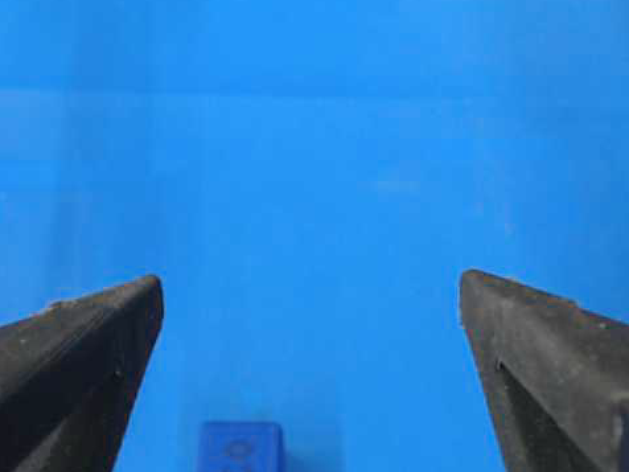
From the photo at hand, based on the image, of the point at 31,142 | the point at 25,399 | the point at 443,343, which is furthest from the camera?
the point at 31,142

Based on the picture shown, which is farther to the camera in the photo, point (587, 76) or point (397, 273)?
point (587, 76)

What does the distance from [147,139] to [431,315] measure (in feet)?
0.654

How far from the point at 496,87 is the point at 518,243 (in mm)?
113

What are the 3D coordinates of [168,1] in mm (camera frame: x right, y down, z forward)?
(-97, -156, 575)

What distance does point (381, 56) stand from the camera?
551mm

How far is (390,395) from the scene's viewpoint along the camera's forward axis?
43.2 cm

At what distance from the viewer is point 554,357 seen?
108 millimetres

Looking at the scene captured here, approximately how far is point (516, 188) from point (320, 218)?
11.5cm

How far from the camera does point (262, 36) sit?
0.560 metres

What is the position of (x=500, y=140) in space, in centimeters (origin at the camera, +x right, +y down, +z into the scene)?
(11.1, -5.7, 51.6)

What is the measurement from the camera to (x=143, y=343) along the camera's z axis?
159 mm

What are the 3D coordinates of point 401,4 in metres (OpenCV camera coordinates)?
(0.058, -0.154, 0.575)

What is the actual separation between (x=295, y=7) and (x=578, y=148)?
0.206m

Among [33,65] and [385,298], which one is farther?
[33,65]

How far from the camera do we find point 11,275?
46.3cm

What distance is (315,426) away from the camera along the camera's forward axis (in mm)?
423

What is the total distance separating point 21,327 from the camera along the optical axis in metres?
0.116

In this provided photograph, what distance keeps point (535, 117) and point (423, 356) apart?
176mm

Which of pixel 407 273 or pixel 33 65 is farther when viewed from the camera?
pixel 33 65

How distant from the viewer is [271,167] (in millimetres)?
506

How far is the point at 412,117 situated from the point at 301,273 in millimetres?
128

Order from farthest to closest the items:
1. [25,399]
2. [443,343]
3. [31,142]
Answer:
[31,142] > [443,343] > [25,399]
